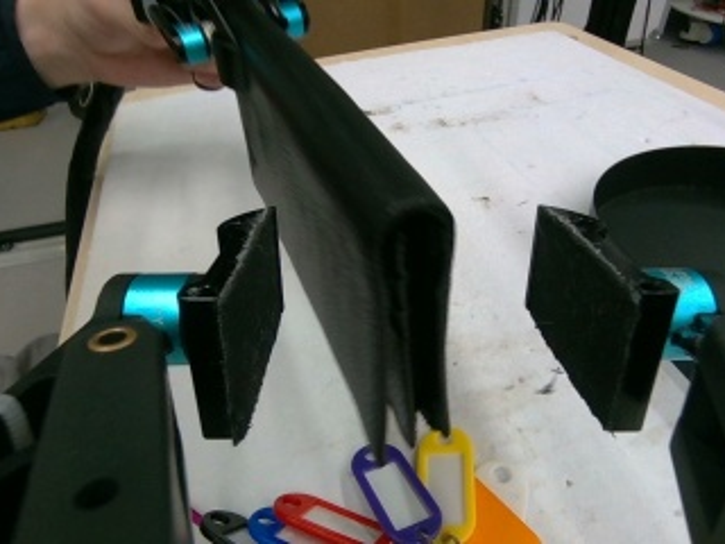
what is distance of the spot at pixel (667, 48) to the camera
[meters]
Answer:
About 2.308 meters.
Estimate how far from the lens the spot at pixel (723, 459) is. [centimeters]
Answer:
About 6.5 centimeters.
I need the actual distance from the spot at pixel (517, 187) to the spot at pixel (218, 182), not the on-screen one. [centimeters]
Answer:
About 21.8 centimeters.
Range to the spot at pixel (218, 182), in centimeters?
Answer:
About 37.0 centimeters.
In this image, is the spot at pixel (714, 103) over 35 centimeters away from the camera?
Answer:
Yes.
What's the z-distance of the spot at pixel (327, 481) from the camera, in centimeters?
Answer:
About 19.3 centimeters.
